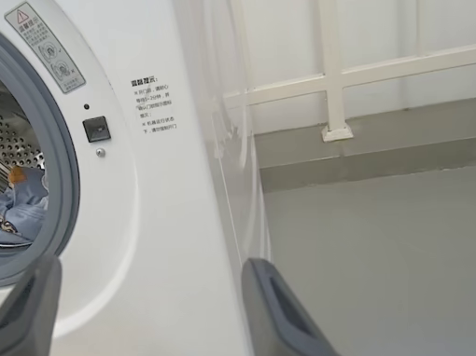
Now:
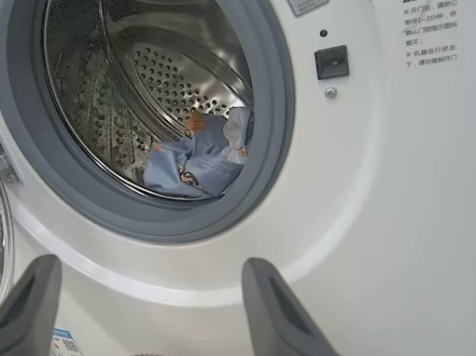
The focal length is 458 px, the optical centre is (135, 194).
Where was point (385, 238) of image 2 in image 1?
[157, 267]
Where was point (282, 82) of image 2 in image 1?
[63, 145]
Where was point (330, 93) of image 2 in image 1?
[100, 153]
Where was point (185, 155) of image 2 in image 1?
[5, 205]
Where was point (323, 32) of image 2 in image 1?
[86, 105]
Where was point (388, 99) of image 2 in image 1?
[137, 157]
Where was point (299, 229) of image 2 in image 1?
[97, 266]
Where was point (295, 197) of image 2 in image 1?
[89, 238]
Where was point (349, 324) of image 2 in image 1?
[146, 344]
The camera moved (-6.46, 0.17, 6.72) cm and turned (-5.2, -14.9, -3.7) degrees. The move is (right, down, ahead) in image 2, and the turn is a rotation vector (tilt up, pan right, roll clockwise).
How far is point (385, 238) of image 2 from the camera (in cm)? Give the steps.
Match in image 1: (157, 267)
Lens distortion: small
Without the rotation = (157, 267) rotated by (5.2, 14.9, 3.7) degrees = (276, 232)
Parallax in x = 276 - 385 = -109 px
Pixels from centre = 276 - 135 = 141 px
Depth = (focal length * move right - pixels from centre * move ahead) / parallax = (458 * (-6.46) - 141 * 6.72) / (-109) = (-2958.68 - 947.52) / (-109) = -3906.2 / (-109) = 35.8 cm
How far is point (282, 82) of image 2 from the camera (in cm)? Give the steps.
Match in image 1: (63, 145)
Lens distortion: small
Without the rotation = (63, 145) rotated by (5.2, 14.9, 3.7) degrees = (187, 102)
Parallax in x = 187 - 282 = -95 px
Pixels from centre = 187 - 135 = 52 px
Depth = (focal length * move right - pixels from centre * move ahead) / parallax = (458 * (-6.46) - 52 * 6.72) / (-95) = (-2958.68 - 349.44) / (-95) = -3308.12 / (-95) = 34.8 cm
